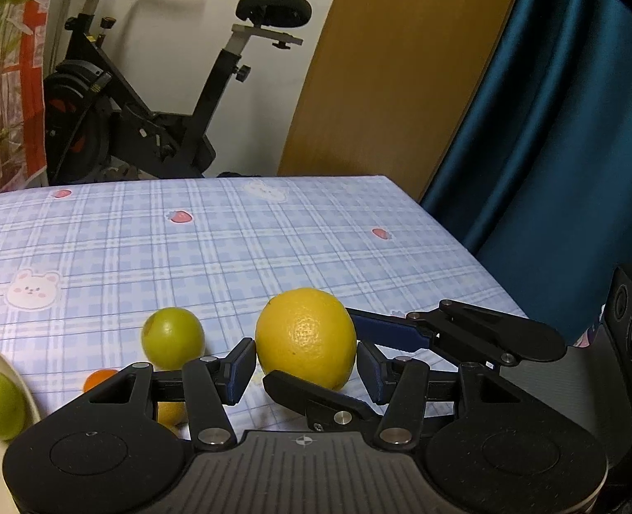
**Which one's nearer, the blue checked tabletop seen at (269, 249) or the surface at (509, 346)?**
the surface at (509, 346)

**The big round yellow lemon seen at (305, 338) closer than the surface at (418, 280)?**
yep

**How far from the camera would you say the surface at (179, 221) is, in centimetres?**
about 32.3 cm

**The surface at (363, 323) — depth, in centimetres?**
about 18.1 cm

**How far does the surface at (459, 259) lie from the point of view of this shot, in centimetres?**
about 45.5 cm

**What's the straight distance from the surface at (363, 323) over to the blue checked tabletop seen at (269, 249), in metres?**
about 0.177 m

